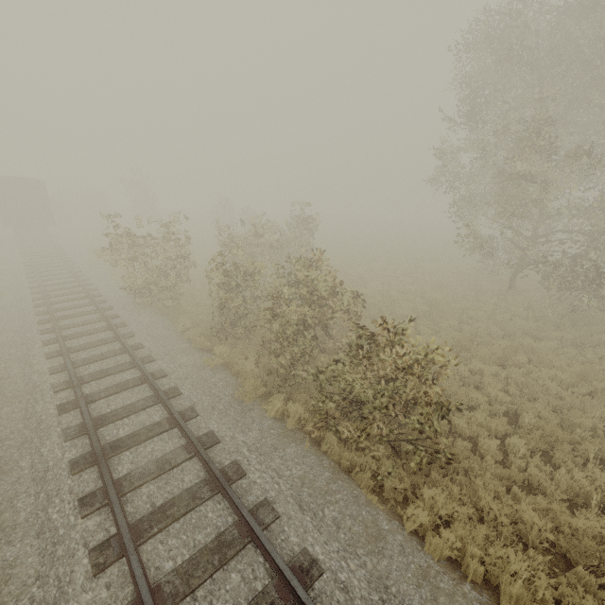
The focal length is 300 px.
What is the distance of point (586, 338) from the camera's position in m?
12.1

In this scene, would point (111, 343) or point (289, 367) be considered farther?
point (111, 343)

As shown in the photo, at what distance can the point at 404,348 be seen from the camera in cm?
578

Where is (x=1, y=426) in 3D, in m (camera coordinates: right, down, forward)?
(-6.89, 2.84, 6.92)

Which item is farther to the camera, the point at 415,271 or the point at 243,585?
the point at 415,271

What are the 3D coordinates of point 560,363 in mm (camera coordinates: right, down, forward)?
(9327, 2208, 10953)

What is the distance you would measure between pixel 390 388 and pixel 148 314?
10.9 meters

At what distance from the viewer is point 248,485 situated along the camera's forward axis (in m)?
5.62

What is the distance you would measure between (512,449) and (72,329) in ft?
46.7

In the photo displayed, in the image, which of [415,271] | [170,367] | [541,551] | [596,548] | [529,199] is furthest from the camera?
[415,271]

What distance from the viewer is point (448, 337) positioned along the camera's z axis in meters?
12.2

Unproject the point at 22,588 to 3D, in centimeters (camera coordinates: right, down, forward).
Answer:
(-392, 400, 423)

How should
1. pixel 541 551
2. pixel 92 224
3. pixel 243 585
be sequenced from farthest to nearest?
1. pixel 92 224
2. pixel 541 551
3. pixel 243 585

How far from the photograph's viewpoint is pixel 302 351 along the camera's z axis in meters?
8.62

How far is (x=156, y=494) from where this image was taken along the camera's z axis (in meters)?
5.39

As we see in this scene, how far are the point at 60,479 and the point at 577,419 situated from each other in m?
11.9

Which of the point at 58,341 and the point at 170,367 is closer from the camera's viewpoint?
the point at 170,367

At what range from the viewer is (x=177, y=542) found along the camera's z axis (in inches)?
185

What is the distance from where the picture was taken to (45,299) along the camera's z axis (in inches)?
516

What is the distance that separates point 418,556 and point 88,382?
8.62 m

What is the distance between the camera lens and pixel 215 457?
6180 millimetres

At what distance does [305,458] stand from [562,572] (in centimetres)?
469

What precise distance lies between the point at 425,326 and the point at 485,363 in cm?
277
